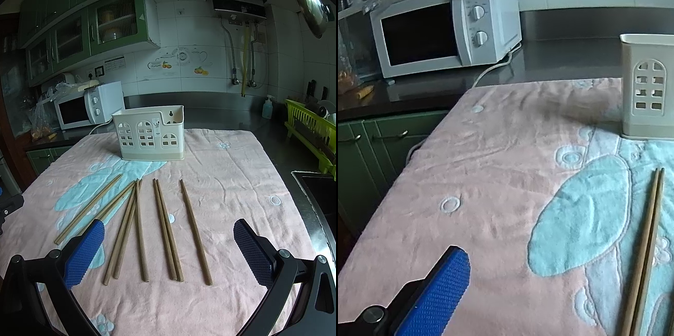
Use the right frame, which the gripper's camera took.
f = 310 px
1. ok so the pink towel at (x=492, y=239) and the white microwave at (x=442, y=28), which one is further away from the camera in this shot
white microwave
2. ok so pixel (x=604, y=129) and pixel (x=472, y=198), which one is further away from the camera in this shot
pixel (x=604, y=129)
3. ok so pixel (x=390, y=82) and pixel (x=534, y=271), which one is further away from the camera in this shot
pixel (x=390, y=82)
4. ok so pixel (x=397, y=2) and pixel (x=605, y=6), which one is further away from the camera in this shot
pixel (x=605, y=6)
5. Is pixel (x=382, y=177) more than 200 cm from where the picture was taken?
No
